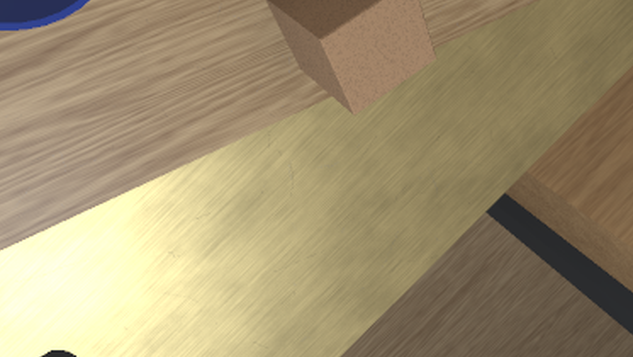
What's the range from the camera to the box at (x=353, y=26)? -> 36 cm.
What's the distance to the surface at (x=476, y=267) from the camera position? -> 213 cm.
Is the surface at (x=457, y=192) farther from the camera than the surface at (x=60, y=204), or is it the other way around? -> The surface at (x=457, y=192).
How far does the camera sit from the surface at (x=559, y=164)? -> 113 cm.
